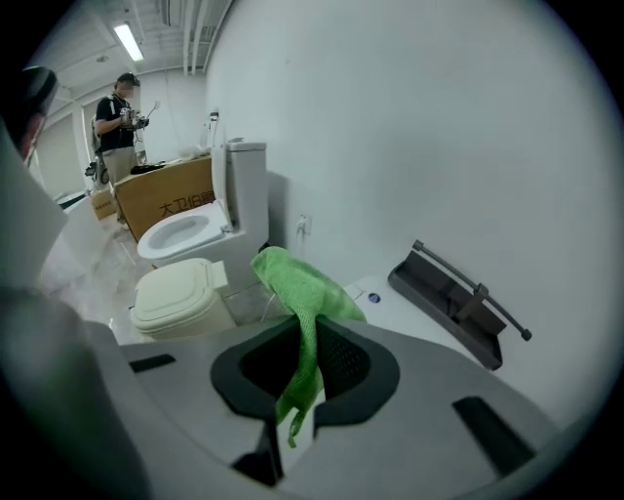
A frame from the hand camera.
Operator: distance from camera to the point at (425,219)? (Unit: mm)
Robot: Close to 238 mm.
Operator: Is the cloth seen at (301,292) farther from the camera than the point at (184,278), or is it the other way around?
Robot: The point at (184,278) is farther.
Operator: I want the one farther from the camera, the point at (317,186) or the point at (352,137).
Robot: The point at (317,186), by depth.
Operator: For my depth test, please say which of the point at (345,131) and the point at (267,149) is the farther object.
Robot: The point at (267,149).
